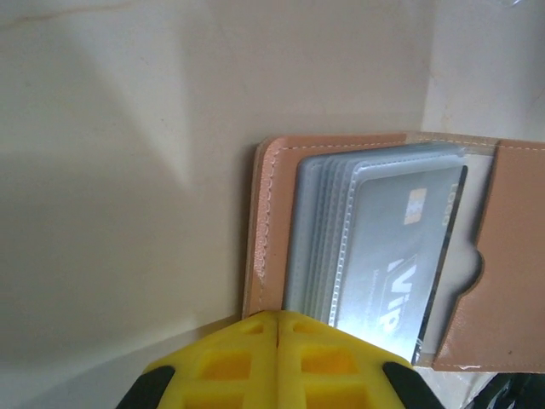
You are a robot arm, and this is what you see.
1. Is the gripper more to the left than the dark grey credit card at pixel <400, 256> is? (Y/N)
Y
2. In the camera's picture, would you move the gripper up or down to point at the dark grey credit card at pixel <400, 256>? Reply in plain English.
To line up on the dark grey credit card at pixel <400, 256>, the camera view shows the gripper should go up.
